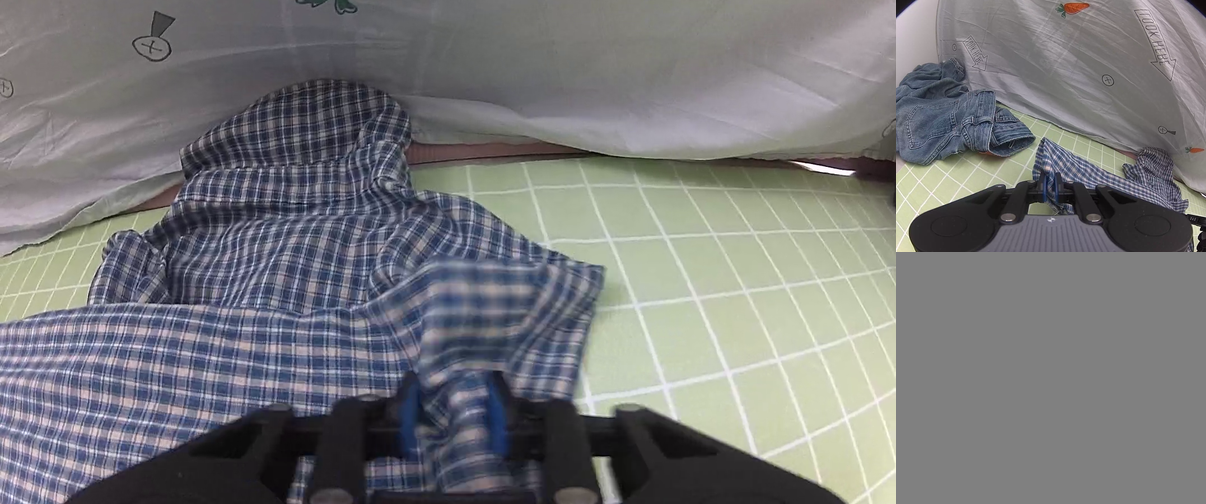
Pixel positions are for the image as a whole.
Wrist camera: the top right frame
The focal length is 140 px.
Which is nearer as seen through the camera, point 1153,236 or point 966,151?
point 1153,236

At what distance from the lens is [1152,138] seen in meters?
0.320

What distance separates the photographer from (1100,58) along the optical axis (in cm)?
25.2

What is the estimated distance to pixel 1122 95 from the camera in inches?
11.27

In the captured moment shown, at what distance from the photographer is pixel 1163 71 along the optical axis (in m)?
0.192

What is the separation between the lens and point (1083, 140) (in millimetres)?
369

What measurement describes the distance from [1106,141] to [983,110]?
0.308 m

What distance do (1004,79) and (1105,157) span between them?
0.346m

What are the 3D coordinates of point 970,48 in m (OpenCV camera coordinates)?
(-0.257, -0.294, 0.334)

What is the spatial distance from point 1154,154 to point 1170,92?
19.0 cm

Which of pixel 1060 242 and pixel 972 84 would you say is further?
pixel 972 84

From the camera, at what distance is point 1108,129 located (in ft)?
1.167

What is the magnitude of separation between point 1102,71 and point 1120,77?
0.041 m

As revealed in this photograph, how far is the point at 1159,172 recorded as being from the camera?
0.336 m

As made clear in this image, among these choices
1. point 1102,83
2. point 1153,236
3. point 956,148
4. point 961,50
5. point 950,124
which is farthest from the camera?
point 961,50

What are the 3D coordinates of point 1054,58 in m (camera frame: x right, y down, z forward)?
(0.007, -0.187, 0.287)

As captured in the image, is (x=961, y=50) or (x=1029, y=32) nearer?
(x=1029, y=32)

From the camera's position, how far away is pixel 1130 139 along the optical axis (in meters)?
0.351

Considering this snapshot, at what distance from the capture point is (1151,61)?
19.5 centimetres

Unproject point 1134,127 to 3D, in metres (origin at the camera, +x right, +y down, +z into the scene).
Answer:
(0.214, -0.035, 0.326)

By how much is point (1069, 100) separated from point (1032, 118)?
0.353 ft

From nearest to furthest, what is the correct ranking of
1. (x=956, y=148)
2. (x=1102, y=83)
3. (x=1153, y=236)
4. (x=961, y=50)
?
(x=1153, y=236) → (x=956, y=148) → (x=1102, y=83) → (x=961, y=50)

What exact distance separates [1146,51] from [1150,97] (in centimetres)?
10.4
